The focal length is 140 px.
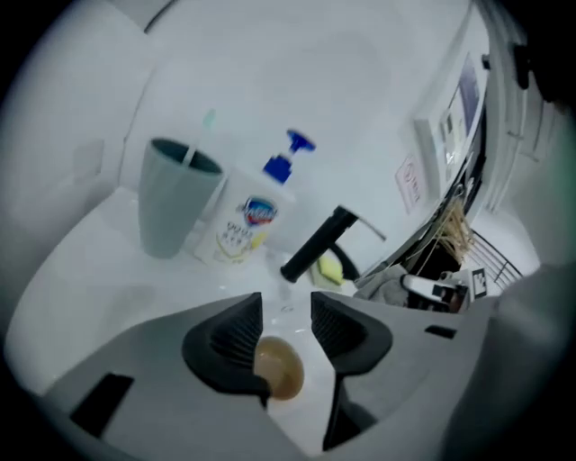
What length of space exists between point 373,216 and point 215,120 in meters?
0.49

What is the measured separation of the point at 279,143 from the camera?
228 millimetres

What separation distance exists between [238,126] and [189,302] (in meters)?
0.27

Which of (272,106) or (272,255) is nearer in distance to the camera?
(272,106)

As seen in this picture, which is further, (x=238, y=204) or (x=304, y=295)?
(x=304, y=295)

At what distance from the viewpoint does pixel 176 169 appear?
3.20 inches

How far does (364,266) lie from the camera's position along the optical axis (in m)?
0.55

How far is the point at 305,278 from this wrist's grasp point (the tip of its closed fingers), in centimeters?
22.2

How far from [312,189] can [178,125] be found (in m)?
0.29

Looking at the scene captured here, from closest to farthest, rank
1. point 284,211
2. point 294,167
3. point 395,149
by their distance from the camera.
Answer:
point 284,211 → point 294,167 → point 395,149

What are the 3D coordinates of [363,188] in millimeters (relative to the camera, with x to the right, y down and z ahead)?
(214, -108, 338)

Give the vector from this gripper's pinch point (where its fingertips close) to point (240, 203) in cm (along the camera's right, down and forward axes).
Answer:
(-5.6, -7.9, 2.9)

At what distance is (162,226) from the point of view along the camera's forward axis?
0.11 m

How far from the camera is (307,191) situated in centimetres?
29.6

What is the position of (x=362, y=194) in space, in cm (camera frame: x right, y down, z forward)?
(21.5, -9.5, 34.7)

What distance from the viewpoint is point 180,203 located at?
10.5cm

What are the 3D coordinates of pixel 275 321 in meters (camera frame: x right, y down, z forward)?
(-0.016, 0.150, 0.191)

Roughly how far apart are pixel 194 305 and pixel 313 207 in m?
0.30

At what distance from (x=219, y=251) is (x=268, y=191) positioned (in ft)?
0.33

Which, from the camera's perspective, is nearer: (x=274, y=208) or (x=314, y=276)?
(x=274, y=208)

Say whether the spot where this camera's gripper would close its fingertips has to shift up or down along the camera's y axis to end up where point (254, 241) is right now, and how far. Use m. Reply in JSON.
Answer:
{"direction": "up", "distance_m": 0.035}

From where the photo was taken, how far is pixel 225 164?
21.8cm

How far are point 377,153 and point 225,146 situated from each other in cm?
35.9

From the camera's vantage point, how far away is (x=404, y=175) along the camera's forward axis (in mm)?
354

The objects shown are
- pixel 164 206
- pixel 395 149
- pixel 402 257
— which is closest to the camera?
pixel 164 206

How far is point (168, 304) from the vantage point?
11.1 centimetres

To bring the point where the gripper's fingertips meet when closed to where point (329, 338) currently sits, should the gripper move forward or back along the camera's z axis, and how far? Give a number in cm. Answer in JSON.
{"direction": "back", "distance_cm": 4.1}
